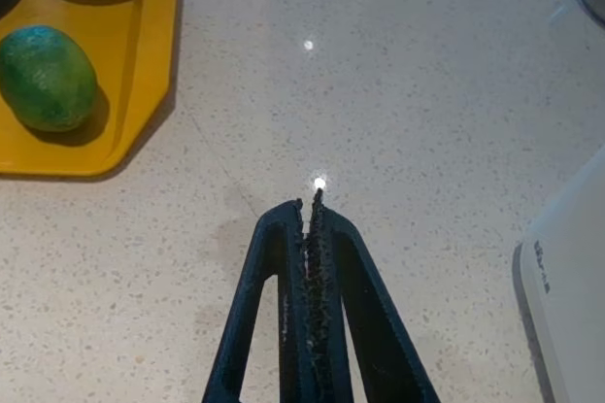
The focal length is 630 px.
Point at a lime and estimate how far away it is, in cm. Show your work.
Pixel: (43, 68)
Endpoints: (20, 28), (71, 129)
Apparent size = √((71 − 20)² + (129 − 28)²) = 113 px
Real size ≈ 7.0 cm
Distance = focal length × real size ÷ apparent size = 630 × 7.0 ÷ 113 = 39.0 cm
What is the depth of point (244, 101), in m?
0.46
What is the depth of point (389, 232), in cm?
40.6
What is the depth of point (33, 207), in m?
0.41
